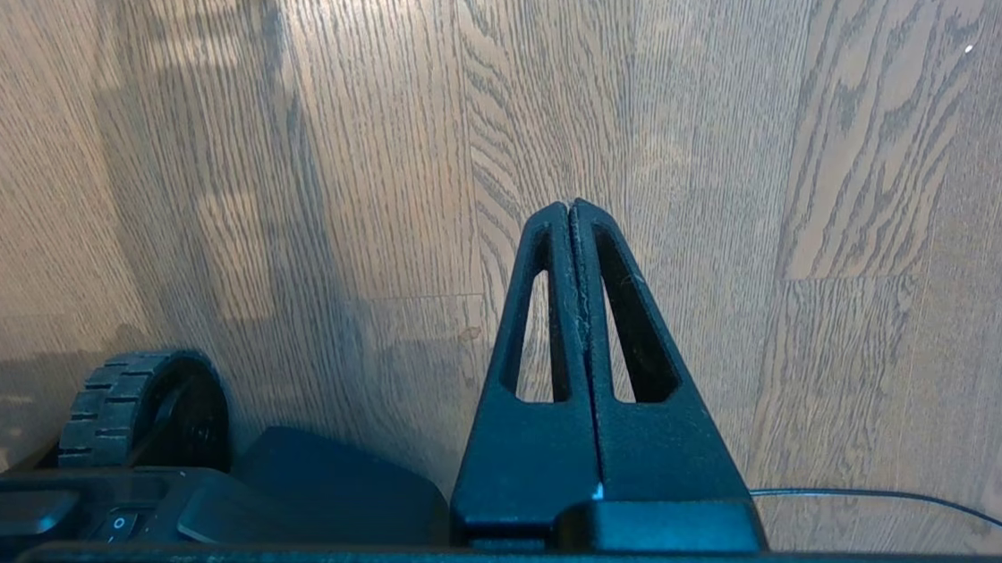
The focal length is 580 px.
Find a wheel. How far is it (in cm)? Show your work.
Location: (148, 407)
Endpoints: (71, 408), (227, 410)
Size in the image = √((227 - 71)² + (410 - 408)²) = 156 px
Real size ≈ 12.4 cm
Depth = focal length × real size / size in the image = 580 × 12.4 / 156 = 46.1 cm
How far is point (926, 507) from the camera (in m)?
0.59
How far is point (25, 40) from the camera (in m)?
0.41
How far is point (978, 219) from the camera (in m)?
0.47
